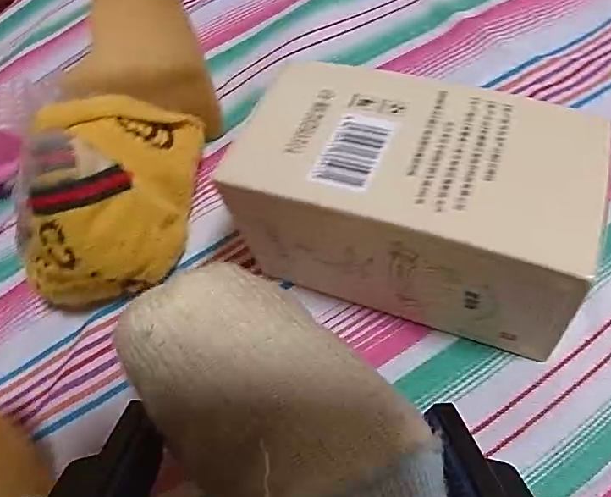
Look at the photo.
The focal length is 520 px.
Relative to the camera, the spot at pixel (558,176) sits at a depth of 11.1 centimeters.
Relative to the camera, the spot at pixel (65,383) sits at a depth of 16.4 centimeters.
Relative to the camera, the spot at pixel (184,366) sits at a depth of 9.5 centimeters.
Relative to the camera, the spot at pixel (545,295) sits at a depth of 10.9 centimeters.
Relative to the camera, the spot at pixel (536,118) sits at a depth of 12.1 centimeters.
